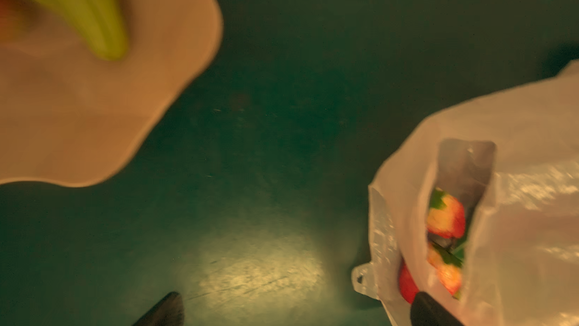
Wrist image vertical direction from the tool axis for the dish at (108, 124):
up
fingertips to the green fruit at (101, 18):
left: 0.119 m, up: 0.104 m, forward: 0.111 m
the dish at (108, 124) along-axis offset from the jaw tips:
0.088 m
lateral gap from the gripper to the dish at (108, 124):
left: 0.118 m
